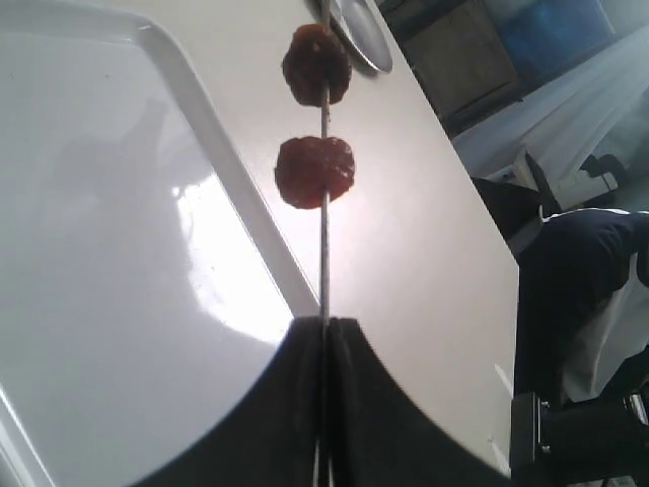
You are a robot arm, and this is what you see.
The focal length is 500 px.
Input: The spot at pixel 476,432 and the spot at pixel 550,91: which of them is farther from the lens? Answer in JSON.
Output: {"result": "spot at pixel 550,91"}
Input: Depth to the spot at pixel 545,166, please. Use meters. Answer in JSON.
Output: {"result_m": 2.03}
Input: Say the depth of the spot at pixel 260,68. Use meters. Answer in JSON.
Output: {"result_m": 0.41}
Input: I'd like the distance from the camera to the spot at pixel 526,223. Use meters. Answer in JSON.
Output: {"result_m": 1.24}
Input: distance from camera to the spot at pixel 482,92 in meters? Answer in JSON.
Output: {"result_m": 3.44}
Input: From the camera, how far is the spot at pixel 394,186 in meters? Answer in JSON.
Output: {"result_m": 0.56}
